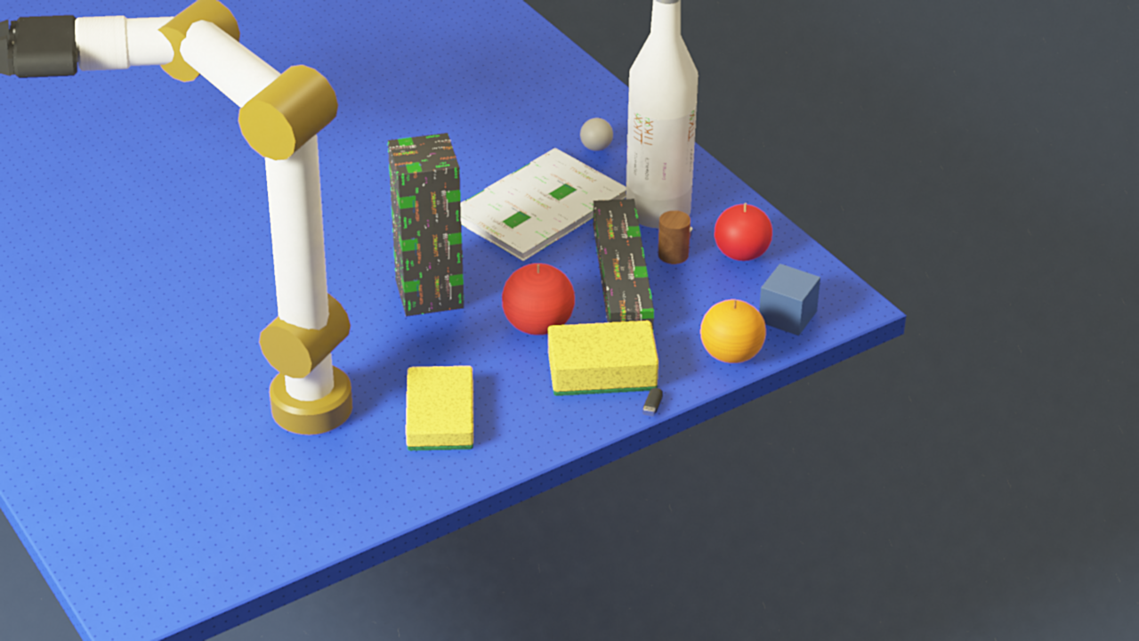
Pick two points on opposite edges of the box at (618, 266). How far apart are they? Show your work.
Real span: about 5.1 cm
Opposite edges: (600, 269), (645, 262)
Apparent span = sqrt((645 - 600)^2 + (269 - 262)^2) = 46 px
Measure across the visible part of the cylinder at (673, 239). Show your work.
Real span: about 6.0 cm
Opposite edges: (673, 264), (675, 210)
Apparent span = sqrt((675 - 673)^2 + (264 - 210)^2) = 54 px
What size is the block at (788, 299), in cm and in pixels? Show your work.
Real span: about 6.8 cm
Opposite edges: (779, 329), (798, 270)
Apparent span = sqrt((798 - 779)^2 + (329 - 270)^2) = 62 px
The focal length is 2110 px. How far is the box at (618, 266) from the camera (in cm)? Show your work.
Distance from the camera = focal length * real span / apparent span = 2110 * 5.1 / 46 = 233.9 cm
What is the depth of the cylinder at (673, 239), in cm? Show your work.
Distance from the camera = focal length * real span / apparent span = 2110 * 6.0 / 54 = 234.4 cm
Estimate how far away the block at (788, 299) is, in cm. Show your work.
Distance from the camera = focal length * real span / apparent span = 2110 * 6.8 / 62 = 231.4 cm
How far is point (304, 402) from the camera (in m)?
2.15
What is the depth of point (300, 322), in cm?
209.2
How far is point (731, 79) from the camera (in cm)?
389.9
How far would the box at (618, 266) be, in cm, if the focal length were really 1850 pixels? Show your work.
Distance from the camera = focal length * real span / apparent span = 1850 * 5.1 / 46 = 205.1 cm
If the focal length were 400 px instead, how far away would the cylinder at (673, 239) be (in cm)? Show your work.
Distance from the camera = focal length * real span / apparent span = 400 * 6.0 / 54 = 44.4 cm
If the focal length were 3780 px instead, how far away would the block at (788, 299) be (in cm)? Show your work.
Distance from the camera = focal length * real span / apparent span = 3780 * 6.8 / 62 = 414.6 cm
